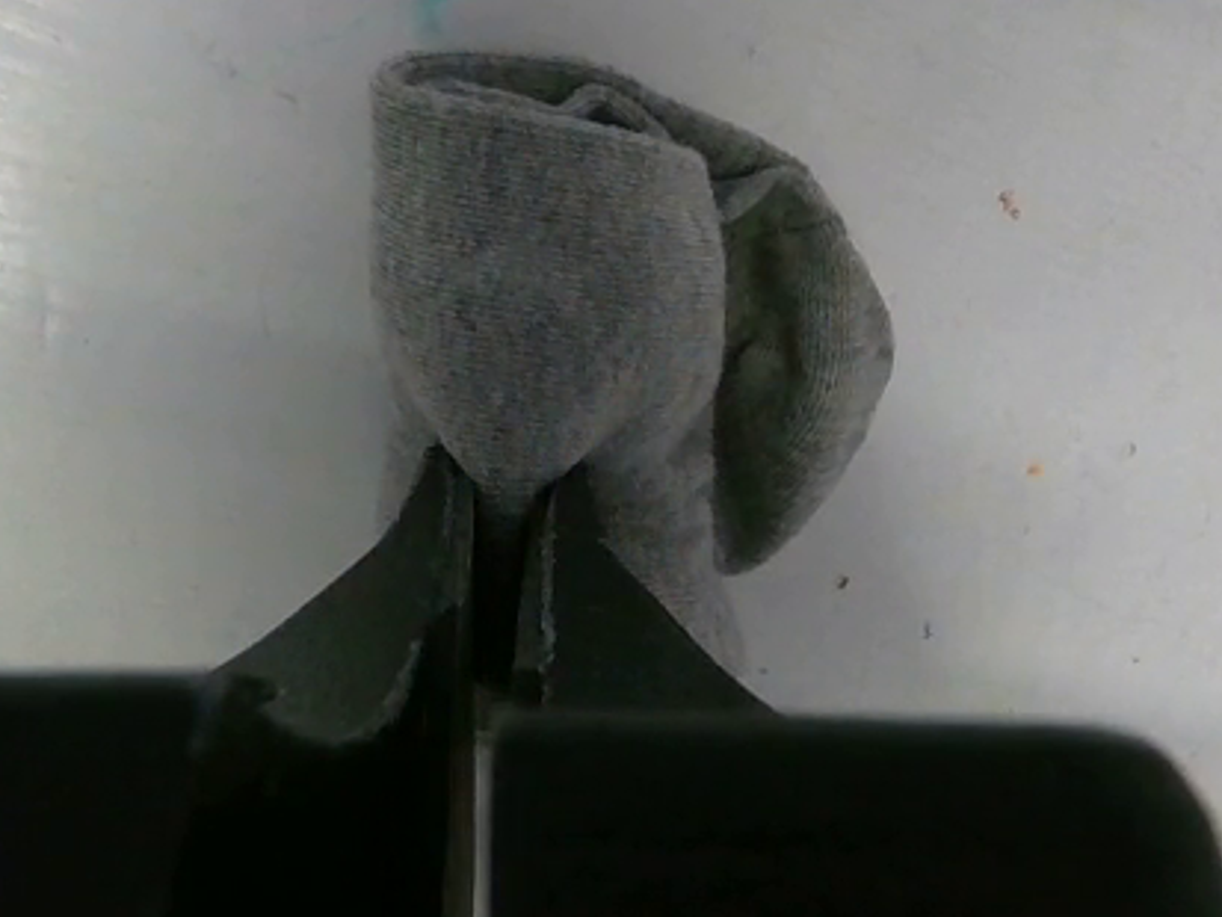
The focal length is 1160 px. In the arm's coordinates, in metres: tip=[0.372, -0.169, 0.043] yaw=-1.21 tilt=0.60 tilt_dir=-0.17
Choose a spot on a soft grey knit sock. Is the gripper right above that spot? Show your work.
Soft grey knit sock: at (625, 291)
Where the gripper would land: (459, 379)
Gap right in the image ≈ 0.011 m
Gap up in the image ≈ 0.026 m
Image right, in the arm's axes = (cos(yaw), sin(yaw)) = (cos(-1.21), sin(-1.21)) = (0.353, -0.936)
Image up, in the arm's axes = (-sin(yaw), cos(yaw)) = (0.936, 0.353)
Move = gap right * image right + gap up * image up = 0.011 * (0.353, -0.936) + 0.026 * (0.936, 0.353) = (0.028, -0.001) m
Target = tip + move = (0.372, -0.169) + (0.028, -0.001) = (0.400, -0.170) m
Length of the move = sqrt(0.028^2 + (-0.001)^2) = 0.028 m
Lined up (within 0.02 m)? 0.028 >= 0.02, so no
